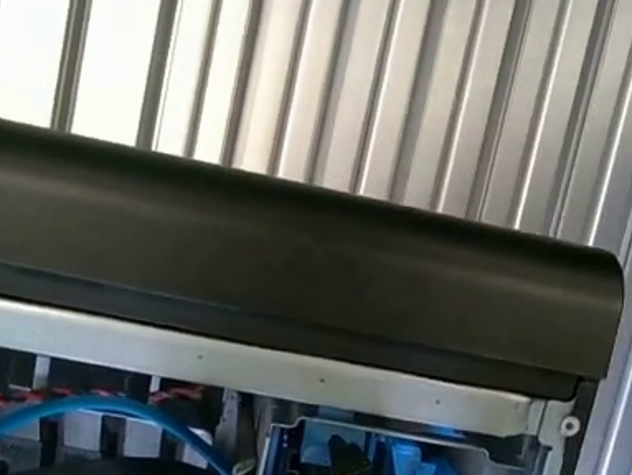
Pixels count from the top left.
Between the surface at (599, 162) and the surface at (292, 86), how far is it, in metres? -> 0.156 metres
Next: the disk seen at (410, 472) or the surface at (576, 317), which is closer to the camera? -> the surface at (576, 317)
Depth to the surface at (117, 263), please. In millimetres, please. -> 142 millimetres
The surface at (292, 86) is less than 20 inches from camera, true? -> yes
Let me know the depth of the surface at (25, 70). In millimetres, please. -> 305 millimetres
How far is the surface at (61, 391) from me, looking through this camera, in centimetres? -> 18.9 centimetres
